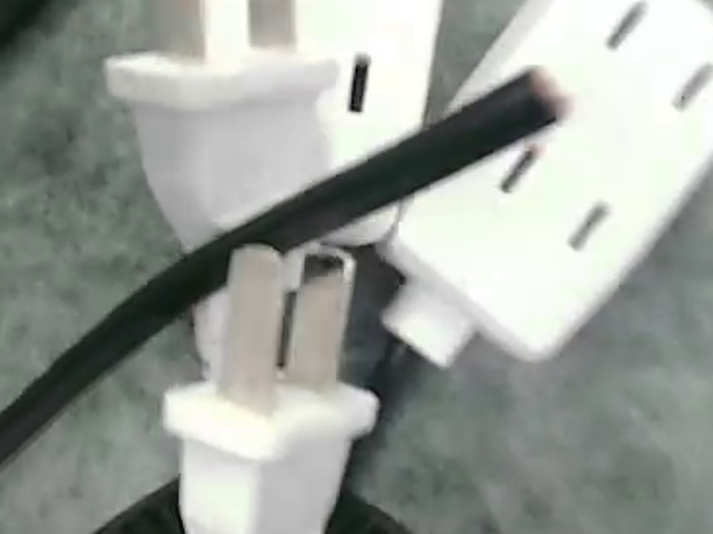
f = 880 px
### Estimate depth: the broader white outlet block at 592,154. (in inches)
approximately 4.7 inches

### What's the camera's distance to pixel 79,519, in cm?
approximately 12.4 centimetres

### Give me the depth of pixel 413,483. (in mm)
approximately 132 millimetres

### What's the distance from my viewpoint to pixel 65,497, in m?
approximately 0.124 metres

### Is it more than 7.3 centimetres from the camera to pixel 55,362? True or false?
true

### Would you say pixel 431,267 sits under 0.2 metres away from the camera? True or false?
true

